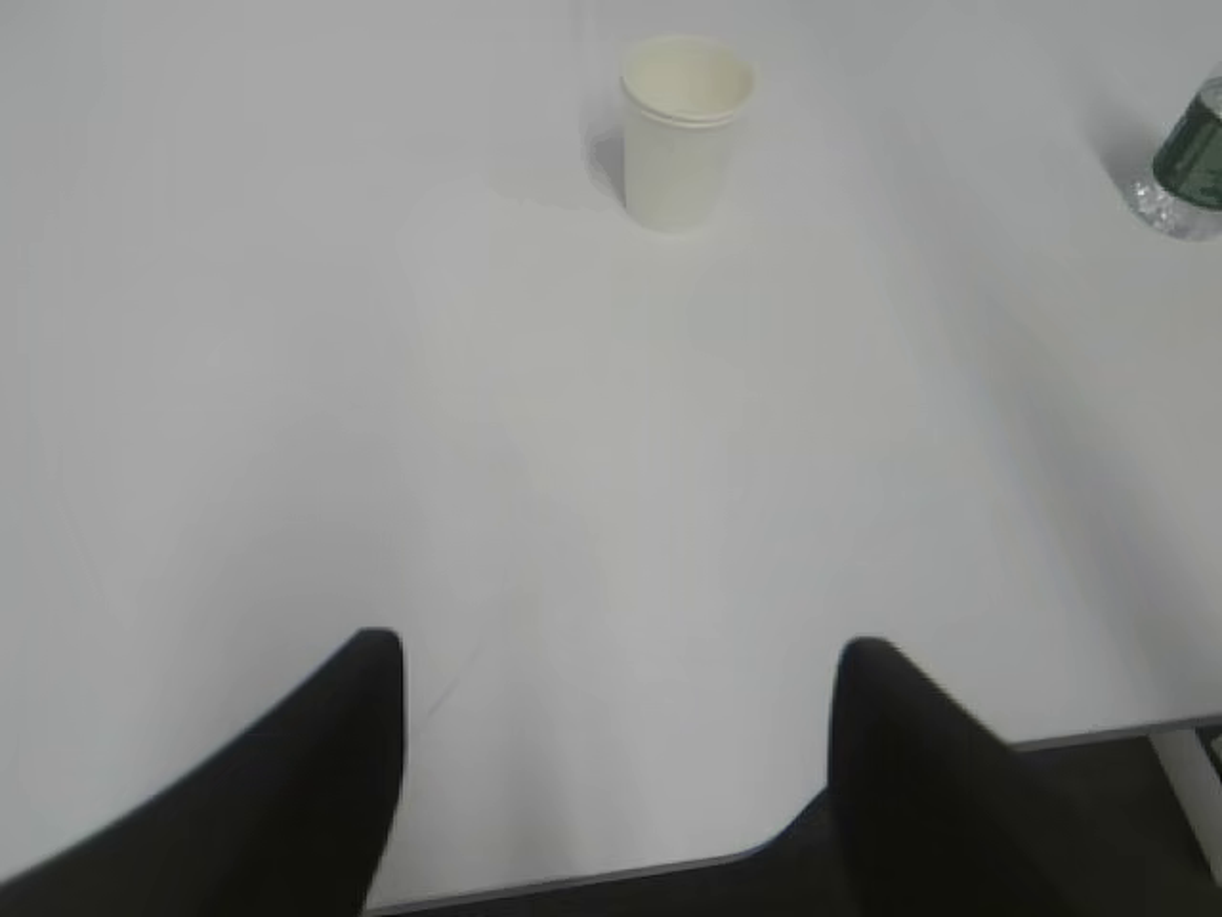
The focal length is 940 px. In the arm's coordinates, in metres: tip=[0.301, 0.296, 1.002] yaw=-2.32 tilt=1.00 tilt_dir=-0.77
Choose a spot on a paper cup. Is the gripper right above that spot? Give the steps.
Paper cup: pixel (686, 132)
Going straight down, the gripper lands: below the image
Offset right in the image ≈ 0.039 m
Offset up in the image ≈ 0.356 m
Image right, in the arm's axes = (cos(yaw), sin(yaw)) = (cos(-2.32), sin(-2.32)) = (-0.681, -0.732)
Image up, in the arm's axes = (-sin(yaw), cos(yaw)) = (0.732, -0.681)
Move = offset right × image right + offset up × image up = 0.039 × (-0.681, -0.732) + 0.356 × (0.732, -0.681) = (0.234, -0.271) m
Goal = tip + move = (0.301, 0.296) + (0.234, -0.271) = (0.535, 0.025) m
Distance to move = √(0.234² + (-0.271)²) = 0.358 m
Lined up (within 0.02 m)? 0.358 ≥ 0.02, so no
